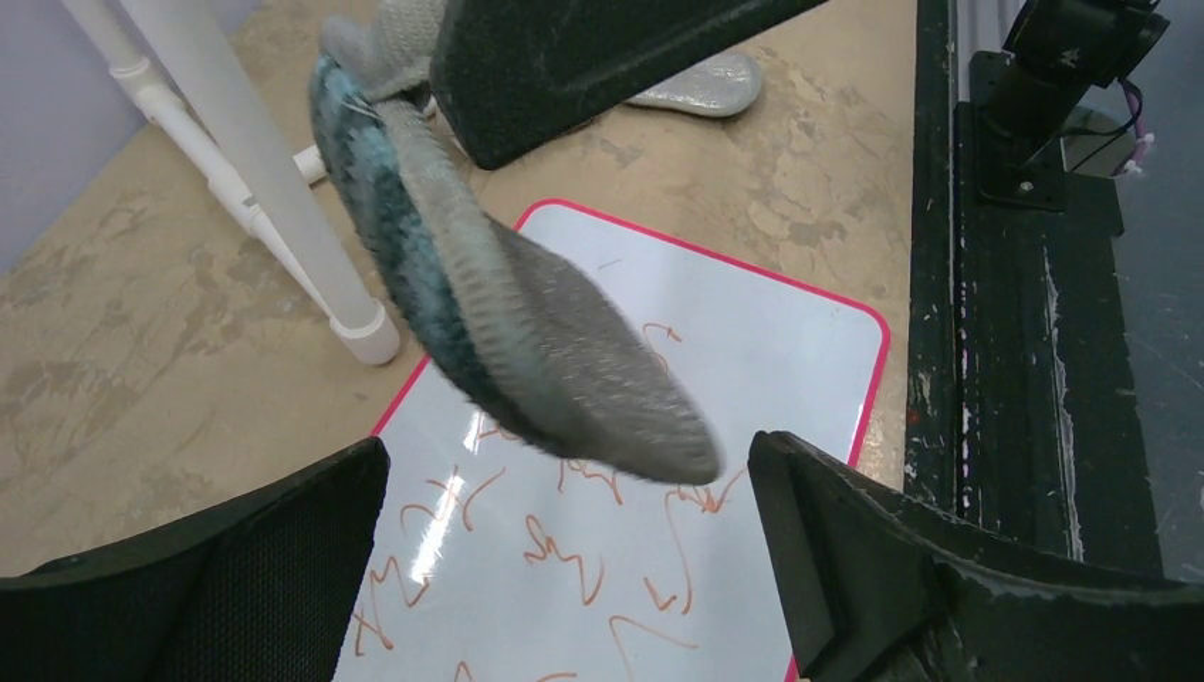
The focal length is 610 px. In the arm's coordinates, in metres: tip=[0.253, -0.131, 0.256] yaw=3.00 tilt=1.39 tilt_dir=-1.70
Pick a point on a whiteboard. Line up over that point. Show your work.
Whiteboard: pixel (767, 354)
Spot straight below the gripper: (578, 446)
Gap right in the picture: about 0.107 m
Gap up in the picture: about 0.167 m
Picture right, in the arm's axes = (cos(yaw), sin(yaw)) = (cos(3.00), sin(3.00)) = (-0.990, 0.141)
Picture up, in the arm's axes = (-sin(yaw), cos(yaw)) = (-0.141, -0.990)
Move = gap right * picture right + gap up * picture up = 0.107 * (-0.990, 0.141) + 0.167 * (-0.141, -0.990) = (-0.129, -0.150) m
Goal = tip + move = (0.253, -0.131) + (-0.129, -0.150) = (0.124, -0.281) m
Distance to move = sqrt((-0.129)^2 + (-0.150)^2) = 0.198 m
Lined up to begin with (within 0.02 m)? 0.198 >= 0.02, so no
